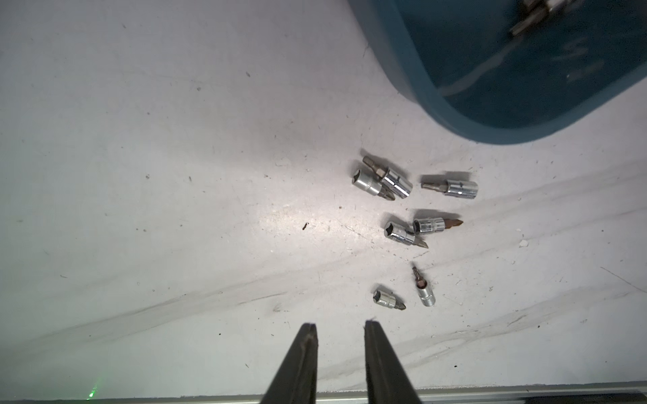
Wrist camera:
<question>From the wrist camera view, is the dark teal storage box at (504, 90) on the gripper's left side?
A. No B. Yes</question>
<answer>A</answer>
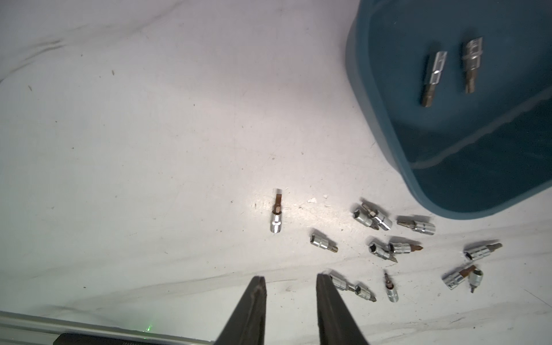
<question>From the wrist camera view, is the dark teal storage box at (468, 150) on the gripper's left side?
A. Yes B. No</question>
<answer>B</answer>
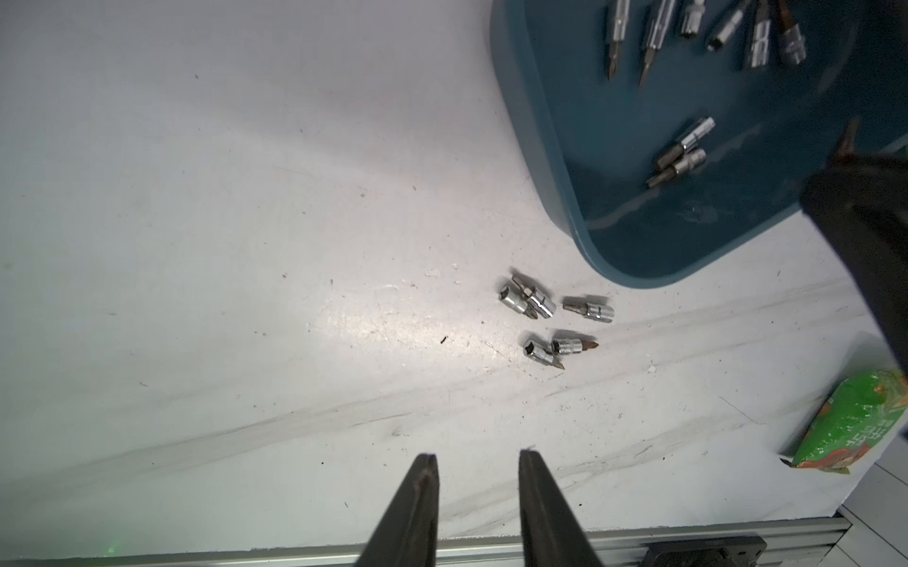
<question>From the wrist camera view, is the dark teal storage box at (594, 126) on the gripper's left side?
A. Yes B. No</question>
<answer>B</answer>
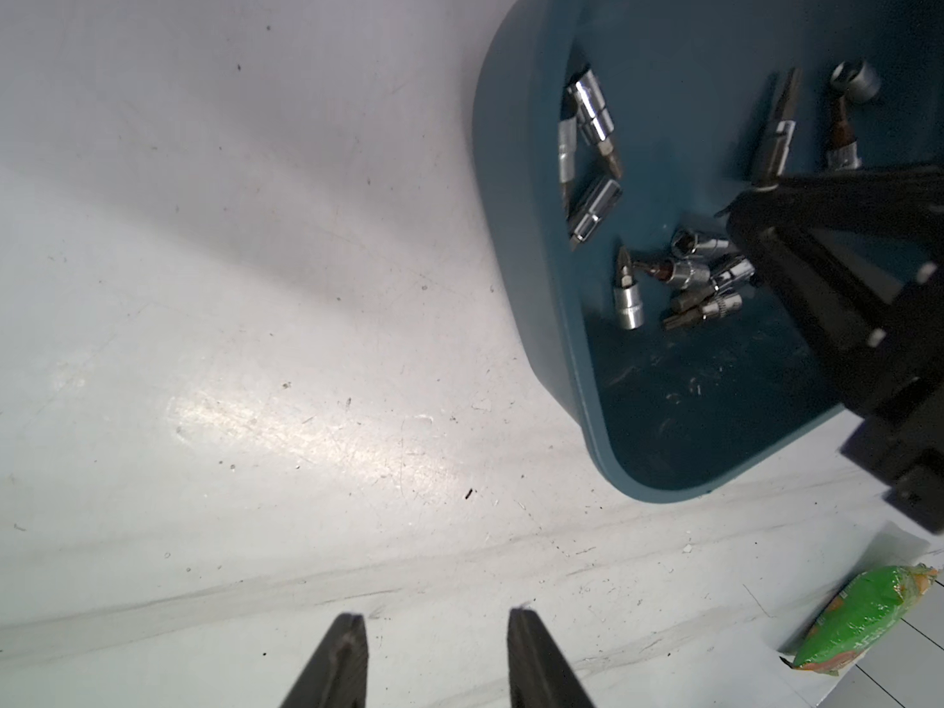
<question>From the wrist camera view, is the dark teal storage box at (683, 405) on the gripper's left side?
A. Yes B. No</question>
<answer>B</answer>
